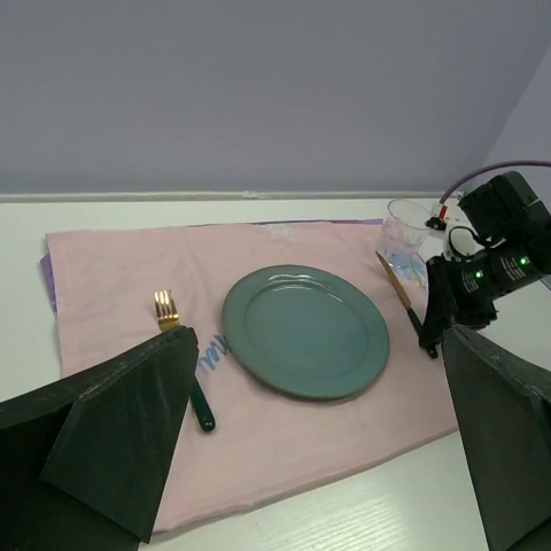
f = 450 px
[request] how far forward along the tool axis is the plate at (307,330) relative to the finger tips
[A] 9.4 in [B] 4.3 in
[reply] [A]
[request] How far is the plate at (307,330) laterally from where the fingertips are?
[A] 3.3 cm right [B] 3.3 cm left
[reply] [B]
